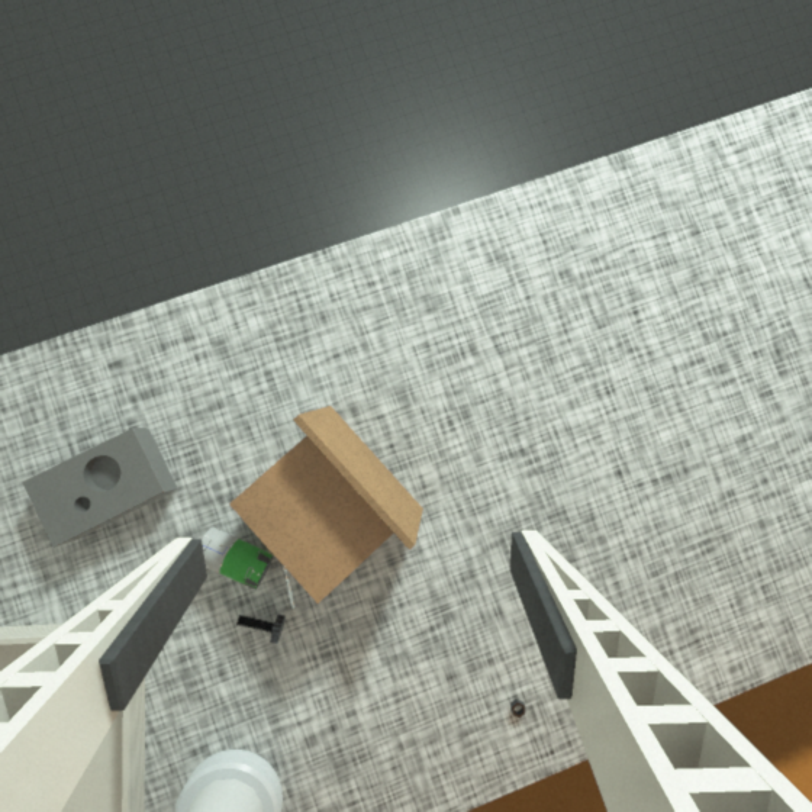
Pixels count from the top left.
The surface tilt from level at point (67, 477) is 0 degrees.
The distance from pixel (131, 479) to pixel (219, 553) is 10 centimeters.
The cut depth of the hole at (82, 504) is 1 centimeter.
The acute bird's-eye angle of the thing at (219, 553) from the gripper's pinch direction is 26 degrees.
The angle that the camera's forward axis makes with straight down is 5 degrees.
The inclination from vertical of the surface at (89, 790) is 90 degrees.
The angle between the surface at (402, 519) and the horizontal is 77 degrees.
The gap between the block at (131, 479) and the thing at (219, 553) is 5 centimeters.
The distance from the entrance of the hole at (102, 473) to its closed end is 1 centimeter.
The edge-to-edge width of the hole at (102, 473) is 3 centimeters.
